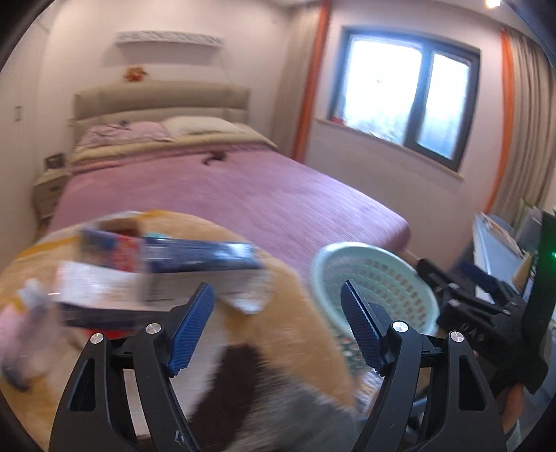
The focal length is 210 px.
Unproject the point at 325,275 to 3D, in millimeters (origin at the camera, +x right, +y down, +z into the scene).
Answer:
(94, 92, 424)

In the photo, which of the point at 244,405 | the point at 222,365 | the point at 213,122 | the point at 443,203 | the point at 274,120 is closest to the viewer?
the point at 244,405

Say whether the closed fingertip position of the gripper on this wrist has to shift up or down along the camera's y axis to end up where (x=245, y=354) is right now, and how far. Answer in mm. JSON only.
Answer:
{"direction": "down", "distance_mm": 91}

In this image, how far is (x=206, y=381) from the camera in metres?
0.155

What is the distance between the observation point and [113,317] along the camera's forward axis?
0.134 metres

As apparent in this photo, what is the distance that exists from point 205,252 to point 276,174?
1172 millimetres

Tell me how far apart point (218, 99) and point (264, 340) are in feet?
7.588

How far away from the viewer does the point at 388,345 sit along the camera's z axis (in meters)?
0.068

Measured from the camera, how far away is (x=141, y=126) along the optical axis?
3.959 feet

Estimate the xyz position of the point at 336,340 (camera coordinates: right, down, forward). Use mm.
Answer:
(69, 131, 225)

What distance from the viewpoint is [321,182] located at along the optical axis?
133.0cm

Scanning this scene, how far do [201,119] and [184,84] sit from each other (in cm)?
53.4

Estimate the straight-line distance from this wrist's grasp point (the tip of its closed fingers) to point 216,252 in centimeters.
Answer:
9.0

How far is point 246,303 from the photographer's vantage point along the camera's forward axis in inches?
9.20

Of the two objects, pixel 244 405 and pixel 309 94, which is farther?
pixel 309 94

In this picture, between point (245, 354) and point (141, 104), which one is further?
point (141, 104)

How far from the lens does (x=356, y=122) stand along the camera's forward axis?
6.333ft

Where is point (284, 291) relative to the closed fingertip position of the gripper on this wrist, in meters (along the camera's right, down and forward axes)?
(0.007, 0.044, 0.139)

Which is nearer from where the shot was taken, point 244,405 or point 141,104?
point 244,405

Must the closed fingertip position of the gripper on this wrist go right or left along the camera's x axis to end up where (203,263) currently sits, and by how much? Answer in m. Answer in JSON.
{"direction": "left", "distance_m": 0.069}

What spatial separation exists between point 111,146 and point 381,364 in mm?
1634

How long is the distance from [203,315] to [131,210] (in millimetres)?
807

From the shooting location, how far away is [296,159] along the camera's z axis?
2380 millimetres

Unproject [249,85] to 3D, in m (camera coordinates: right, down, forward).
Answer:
(-0.351, -1.735, 2.112)

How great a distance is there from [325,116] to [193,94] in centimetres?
142.8

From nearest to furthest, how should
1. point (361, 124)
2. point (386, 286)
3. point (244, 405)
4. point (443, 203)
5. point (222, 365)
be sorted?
point (244, 405), point (222, 365), point (386, 286), point (443, 203), point (361, 124)

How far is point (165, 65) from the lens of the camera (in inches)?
55.43
